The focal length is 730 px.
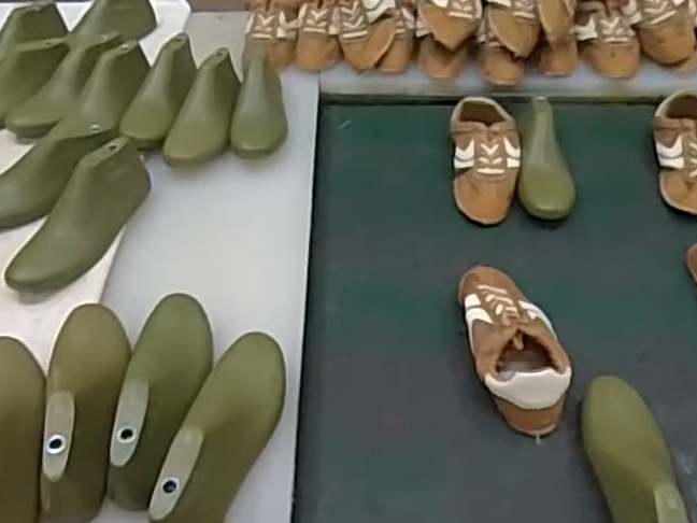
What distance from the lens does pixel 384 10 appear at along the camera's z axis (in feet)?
3.830

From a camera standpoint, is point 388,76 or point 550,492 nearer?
point 550,492

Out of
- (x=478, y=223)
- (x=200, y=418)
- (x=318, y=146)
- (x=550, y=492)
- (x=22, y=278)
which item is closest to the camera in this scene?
(x=200, y=418)

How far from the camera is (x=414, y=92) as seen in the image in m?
1.164

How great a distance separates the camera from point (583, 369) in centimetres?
83.6

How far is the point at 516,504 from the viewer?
69.2 cm

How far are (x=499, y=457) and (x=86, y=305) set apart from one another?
1.496ft

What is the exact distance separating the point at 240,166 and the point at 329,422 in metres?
0.401

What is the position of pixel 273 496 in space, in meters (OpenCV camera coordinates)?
(-0.066, 0.206, 0.642)

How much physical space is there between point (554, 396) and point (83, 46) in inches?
32.26

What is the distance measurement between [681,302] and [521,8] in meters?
0.530

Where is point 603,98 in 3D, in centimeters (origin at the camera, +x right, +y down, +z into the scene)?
(40.4, -25.8, 117.3)

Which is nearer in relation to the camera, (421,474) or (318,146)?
(421,474)

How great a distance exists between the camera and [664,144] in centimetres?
106.4

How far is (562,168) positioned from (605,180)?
0.250 ft

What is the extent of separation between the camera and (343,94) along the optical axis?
115.7 centimetres

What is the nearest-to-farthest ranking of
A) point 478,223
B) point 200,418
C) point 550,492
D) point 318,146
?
point 200,418
point 550,492
point 478,223
point 318,146

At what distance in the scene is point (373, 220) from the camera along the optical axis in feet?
3.231

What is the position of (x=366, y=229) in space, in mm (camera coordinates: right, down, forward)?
(23, -42, 968)

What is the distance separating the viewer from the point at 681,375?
815 millimetres

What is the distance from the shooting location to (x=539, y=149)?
1.035m

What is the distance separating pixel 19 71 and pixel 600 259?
0.864 meters

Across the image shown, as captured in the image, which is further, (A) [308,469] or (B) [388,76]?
(B) [388,76]
